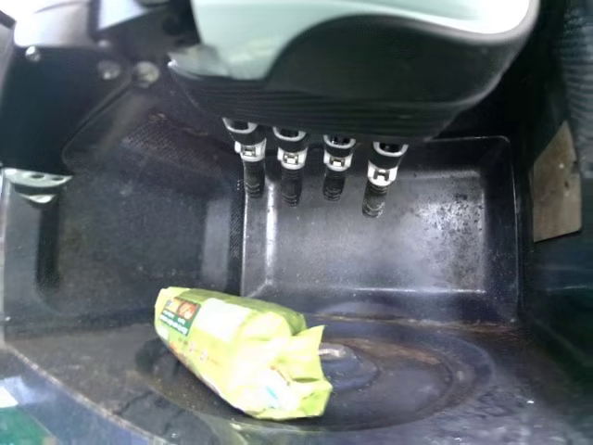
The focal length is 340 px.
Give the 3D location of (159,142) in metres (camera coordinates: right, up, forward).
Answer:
(-0.135, 0.052, 0.286)

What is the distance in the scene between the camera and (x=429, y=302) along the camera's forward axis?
31.9 cm

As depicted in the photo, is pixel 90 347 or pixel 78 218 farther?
pixel 78 218

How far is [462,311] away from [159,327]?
0.264 meters

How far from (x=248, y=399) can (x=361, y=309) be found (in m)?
0.233

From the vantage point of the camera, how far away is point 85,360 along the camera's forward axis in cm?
14.6

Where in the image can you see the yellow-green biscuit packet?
(241, 348)

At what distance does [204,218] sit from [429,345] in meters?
0.250

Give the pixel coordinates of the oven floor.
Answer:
(425, 371)

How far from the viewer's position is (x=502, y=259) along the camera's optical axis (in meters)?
0.289

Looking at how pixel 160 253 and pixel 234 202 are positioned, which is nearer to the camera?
pixel 160 253

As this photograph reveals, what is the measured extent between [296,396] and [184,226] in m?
0.239

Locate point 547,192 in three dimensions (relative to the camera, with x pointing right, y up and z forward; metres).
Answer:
(0.149, 0.005, 0.180)

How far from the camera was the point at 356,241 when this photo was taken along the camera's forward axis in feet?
1.215

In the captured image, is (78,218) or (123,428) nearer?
(123,428)

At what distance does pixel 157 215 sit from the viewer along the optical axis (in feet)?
0.965

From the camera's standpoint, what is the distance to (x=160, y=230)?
0.296 meters

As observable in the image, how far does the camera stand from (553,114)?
0.152 m

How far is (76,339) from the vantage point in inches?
6.86
